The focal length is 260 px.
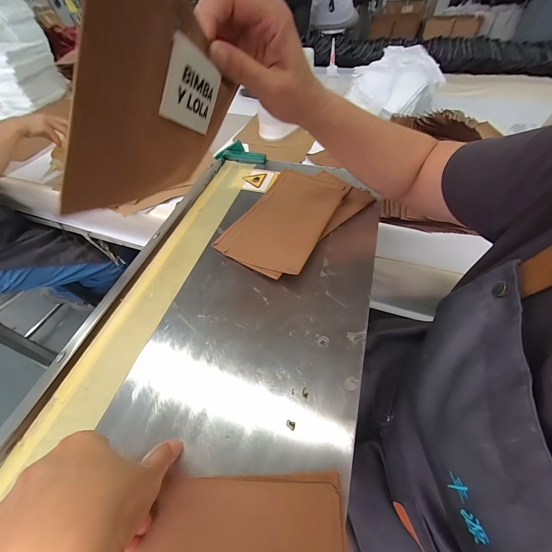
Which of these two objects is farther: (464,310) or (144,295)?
(144,295)

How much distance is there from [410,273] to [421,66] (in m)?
0.58

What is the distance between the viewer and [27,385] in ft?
5.38

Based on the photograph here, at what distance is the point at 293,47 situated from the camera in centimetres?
19.5

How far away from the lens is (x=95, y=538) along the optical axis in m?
0.11

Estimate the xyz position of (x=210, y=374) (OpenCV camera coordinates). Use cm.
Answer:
(-6.5, 9.8, 25.5)

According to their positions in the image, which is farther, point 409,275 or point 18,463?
point 409,275

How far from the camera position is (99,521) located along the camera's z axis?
0.370 ft

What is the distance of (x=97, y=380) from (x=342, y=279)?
0.929 ft

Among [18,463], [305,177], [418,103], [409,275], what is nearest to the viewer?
[18,463]

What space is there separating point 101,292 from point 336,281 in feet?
3.82

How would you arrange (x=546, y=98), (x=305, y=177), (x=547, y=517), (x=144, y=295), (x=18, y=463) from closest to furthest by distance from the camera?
(x=547, y=517) < (x=18, y=463) < (x=144, y=295) < (x=305, y=177) < (x=546, y=98)

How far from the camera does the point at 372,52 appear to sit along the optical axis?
1125 millimetres

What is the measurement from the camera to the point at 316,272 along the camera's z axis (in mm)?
319

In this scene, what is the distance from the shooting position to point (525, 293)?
7.88 inches

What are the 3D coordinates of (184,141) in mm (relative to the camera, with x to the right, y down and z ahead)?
(-64, -94, 179)

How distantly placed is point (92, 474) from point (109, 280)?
1.12m

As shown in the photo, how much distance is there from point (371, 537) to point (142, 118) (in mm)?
510

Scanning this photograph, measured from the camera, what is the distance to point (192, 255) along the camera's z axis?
0.35 metres

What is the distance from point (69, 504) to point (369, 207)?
41.3cm

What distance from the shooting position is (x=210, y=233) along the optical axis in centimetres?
37.5

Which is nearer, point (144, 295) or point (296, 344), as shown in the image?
point (296, 344)

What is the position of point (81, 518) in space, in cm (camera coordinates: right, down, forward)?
(-8.4, 10.5, 11.1)
